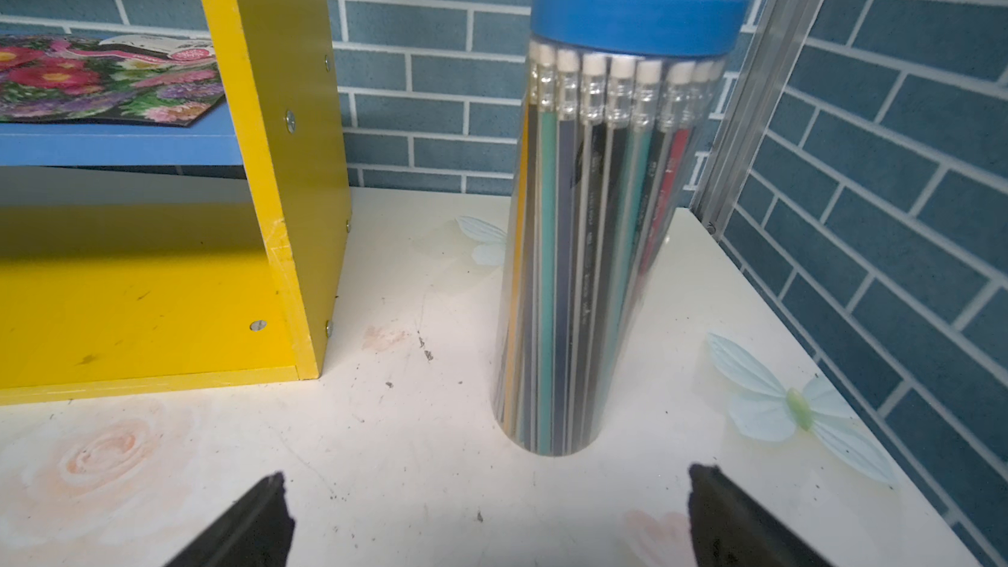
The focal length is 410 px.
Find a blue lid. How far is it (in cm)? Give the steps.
Location: (639, 20)
Opposite edges: (532, 12), (739, 28)
Span in pixels = √((739 - 532)² + (28 - 12)²) = 208 px
True span ≈ 6.1 cm
Depth = focal length × true span / span in pixels = 410 × 6.1 / 208 = 12.0 cm
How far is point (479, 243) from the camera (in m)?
0.39
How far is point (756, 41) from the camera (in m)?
0.42
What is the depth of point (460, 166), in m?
0.49
